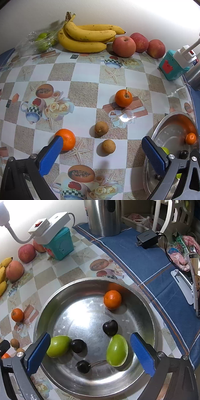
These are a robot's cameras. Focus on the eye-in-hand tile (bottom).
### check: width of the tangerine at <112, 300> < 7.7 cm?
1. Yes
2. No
1. Yes

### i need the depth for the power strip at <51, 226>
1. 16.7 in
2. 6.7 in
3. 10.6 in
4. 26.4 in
2. 6.7 in

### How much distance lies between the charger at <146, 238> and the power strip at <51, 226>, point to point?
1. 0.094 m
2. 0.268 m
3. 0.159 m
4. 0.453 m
2. 0.268 m

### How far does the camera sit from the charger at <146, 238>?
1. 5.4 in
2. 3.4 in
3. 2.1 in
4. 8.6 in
4. 8.6 in

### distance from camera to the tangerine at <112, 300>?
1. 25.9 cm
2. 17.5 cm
2. 17.5 cm

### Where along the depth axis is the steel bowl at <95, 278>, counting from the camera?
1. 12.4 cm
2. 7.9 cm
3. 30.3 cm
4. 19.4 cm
4. 19.4 cm

